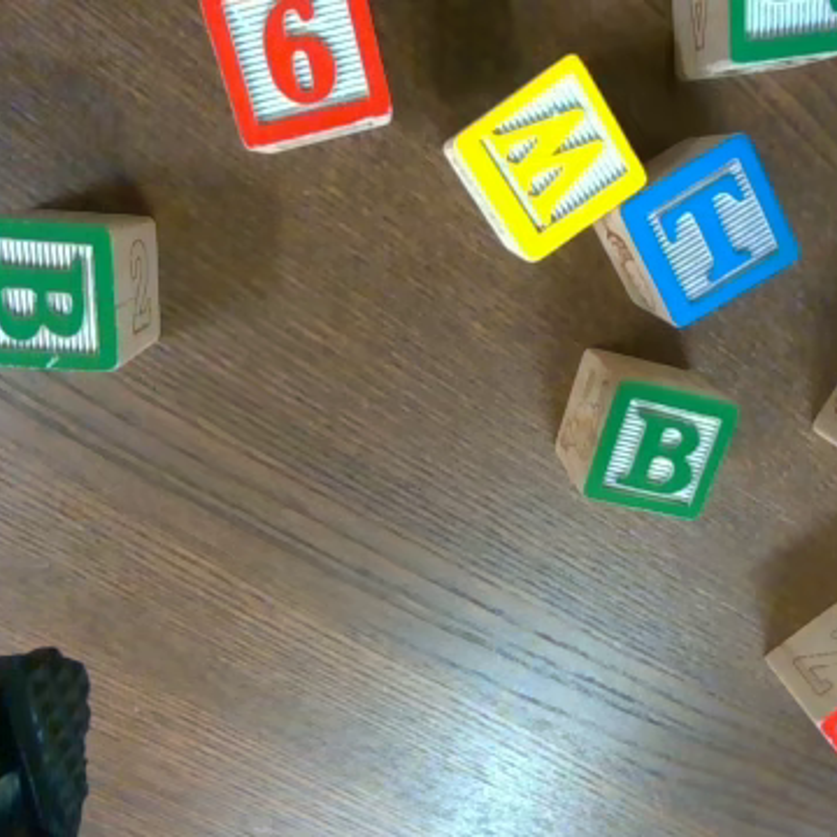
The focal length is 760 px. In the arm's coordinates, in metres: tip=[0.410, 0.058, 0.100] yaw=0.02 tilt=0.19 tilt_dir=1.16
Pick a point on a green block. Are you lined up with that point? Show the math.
Green block: pixel (56, 266)
Where the gripper would land: (422, 432)
Error right in the image ≈ -0.073 m
Error up in the image ≈ 0.046 m
Image right, in the arm's axes = (cos(yaw), sin(yaw)) = (cos(0.02), sin(0.02)) = (1.000, 0.020)
Image up, in the arm's axes = (-sin(yaw), cos(yaw)) = (-0.020, 1.000)
Move = error right * image right + error up * image up = -0.073 * (1.000, 0.020) + 0.046 * (-0.020, 1.000) = (-0.074, 0.045) m
Target = tip + move = (0.410, 0.058) + (-0.074, 0.045) = (0.336, 0.103) m
Distance to move = sqrt((-0.074)^2 + 0.045^2) = 0.087 m
Lined up (within 0.02 m)? 0.087 >= 0.02, so no
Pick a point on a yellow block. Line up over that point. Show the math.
Yellow block: pixel (547, 166)
Where the gripper would land: (422, 432)
Error right in the image ≈ 0.025 m
Error up in the image ≈ 0.066 m
Image right, in the arm's axes = (cos(yaw), sin(yaw)) = (cos(0.02), sin(0.02)) = (1.000, 0.020)
Image up, in the arm's axes = (-sin(yaw), cos(yaw)) = (-0.020, 1.000)
Move = error right * image right + error up * image up = 0.025 * (1.000, 0.020) + 0.066 * (-0.020, 1.000) = (0.024, 0.067) m
Target = tip + move = (0.410, 0.058) + (0.024, 0.067) = (0.434, 0.125) m
Distance to move = sqrt(0.024^2 + 0.067^2) = 0.071 m
Lined up already (within 0.02 m)? 0.071 >= 0.02, so no
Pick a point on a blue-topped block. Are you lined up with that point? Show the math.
Blue-topped block: pixel (698, 235)
Where the gripper would land: (422, 432)
Error right in the image ≈ 0.058 m
Error up in the image ≈ 0.053 m
Image right, in the arm's axes = (cos(yaw), sin(yaw)) = (cos(0.02), sin(0.02)) = (1.000, 0.020)
Image up, in the arm's axes = (-sin(yaw), cos(yaw)) = (-0.020, 1.000)
Move = error right * image right + error up * image up = 0.058 * (1.000, 0.020) + 0.053 * (-0.020, 1.000) = (0.057, 0.054) m
Target = tip + move = (0.410, 0.058) + (0.057, 0.054) = (0.467, 0.112) m
Distance to move = sqrt(0.057^2 + 0.054^2) = 0.079 m
Lined up (within 0.02 m)? 0.079 >= 0.02, so no
